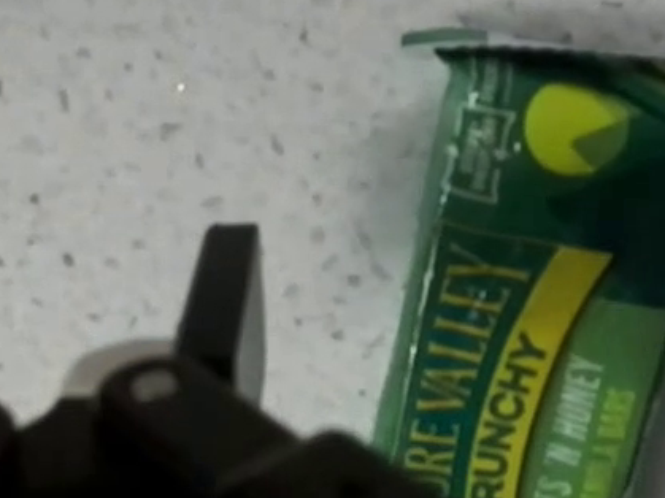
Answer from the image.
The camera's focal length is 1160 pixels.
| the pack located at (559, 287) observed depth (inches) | 7 |
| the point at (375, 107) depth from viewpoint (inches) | 7 |
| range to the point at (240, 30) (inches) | 7 |
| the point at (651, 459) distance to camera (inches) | 8 |
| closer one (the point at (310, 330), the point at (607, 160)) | point at (607, 160) |
